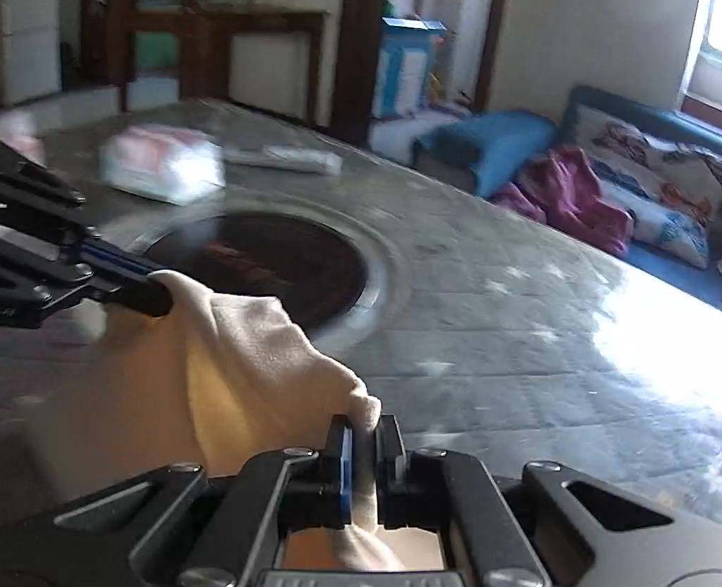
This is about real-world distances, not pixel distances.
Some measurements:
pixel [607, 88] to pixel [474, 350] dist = 177.9 cm.
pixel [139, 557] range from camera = 6.0 cm.
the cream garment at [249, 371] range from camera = 18.4 cm.
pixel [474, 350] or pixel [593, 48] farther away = Pixel [593, 48].
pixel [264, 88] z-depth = 271.5 cm.
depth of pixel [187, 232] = 53.3 cm.
